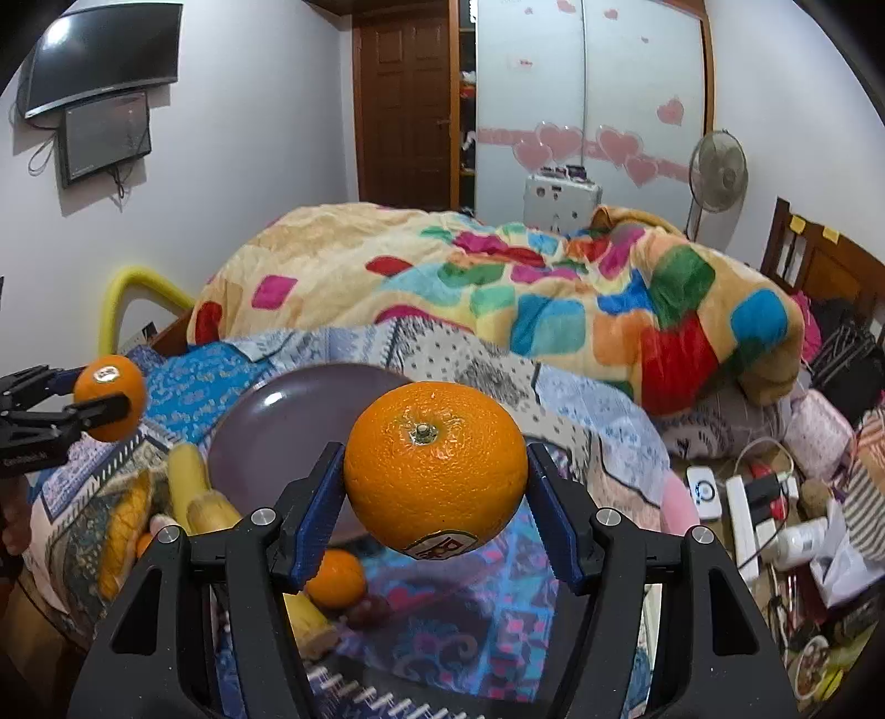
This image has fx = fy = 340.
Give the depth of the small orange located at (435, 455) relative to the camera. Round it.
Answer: 0.09 m
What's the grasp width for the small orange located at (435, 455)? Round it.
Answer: 0.06 m
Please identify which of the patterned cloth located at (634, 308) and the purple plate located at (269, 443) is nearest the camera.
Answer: the purple plate
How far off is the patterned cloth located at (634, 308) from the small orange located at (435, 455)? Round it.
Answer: 0.55 m
